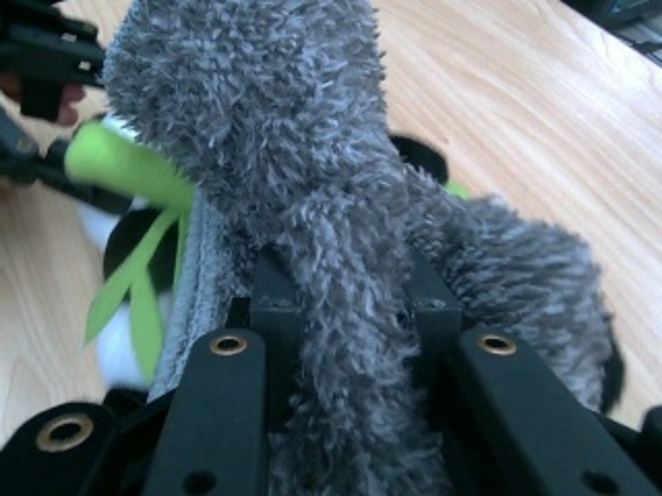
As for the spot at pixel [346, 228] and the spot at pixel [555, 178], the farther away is the spot at pixel [555, 178].
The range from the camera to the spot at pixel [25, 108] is 23 cm.
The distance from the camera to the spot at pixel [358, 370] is 7 cm.
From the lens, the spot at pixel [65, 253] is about 25 cm away.
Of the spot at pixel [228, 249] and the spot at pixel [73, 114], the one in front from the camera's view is the spot at pixel [228, 249].
